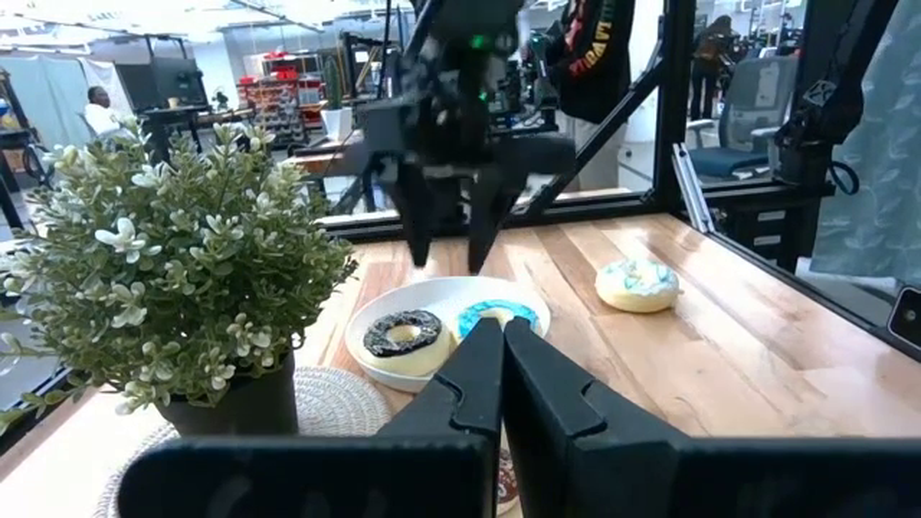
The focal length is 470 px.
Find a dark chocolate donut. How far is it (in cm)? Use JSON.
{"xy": [420, 318], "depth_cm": 43.2}
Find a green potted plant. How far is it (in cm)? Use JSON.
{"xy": [177, 275], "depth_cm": 21.4}
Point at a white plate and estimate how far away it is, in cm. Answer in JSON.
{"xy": [442, 295], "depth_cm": 53.2}
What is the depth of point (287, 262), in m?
0.25
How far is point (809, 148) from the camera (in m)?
0.78
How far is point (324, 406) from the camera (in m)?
0.37
